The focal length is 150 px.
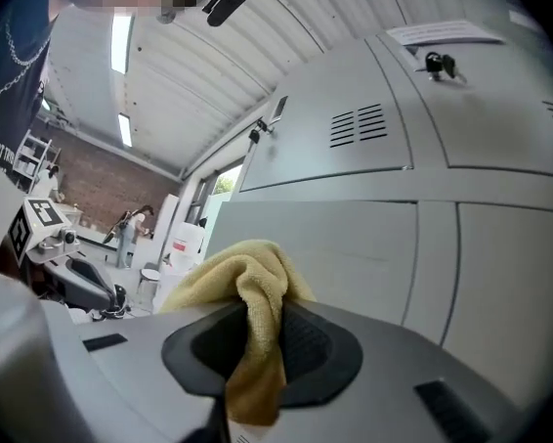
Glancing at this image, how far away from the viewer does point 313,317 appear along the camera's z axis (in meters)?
0.074

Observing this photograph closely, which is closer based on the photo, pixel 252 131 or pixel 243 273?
pixel 243 273

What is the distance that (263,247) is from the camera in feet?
0.349

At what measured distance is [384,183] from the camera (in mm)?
112

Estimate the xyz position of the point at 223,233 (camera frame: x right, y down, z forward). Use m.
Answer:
(-0.085, 0.019, 0.225)

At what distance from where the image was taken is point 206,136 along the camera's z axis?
2.304m

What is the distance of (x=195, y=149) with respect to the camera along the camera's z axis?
2.744 meters

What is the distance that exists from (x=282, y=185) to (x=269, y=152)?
3.96 inches

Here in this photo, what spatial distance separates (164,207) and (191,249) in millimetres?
2424

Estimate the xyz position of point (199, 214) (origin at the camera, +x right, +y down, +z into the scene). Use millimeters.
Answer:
(-1487, -137, 2650)

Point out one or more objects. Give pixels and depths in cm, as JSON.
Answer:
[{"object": "locker door", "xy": [342, 259], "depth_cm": 11.4}, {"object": "cloth", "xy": [245, 298], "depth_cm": 8.7}]

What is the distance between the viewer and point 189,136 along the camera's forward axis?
2334 mm

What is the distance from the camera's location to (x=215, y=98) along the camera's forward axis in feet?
4.911

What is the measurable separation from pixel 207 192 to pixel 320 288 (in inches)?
121.83

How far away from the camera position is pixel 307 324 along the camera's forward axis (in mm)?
71

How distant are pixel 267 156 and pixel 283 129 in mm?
64

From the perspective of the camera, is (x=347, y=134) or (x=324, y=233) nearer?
(x=324, y=233)

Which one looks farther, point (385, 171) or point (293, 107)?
point (293, 107)
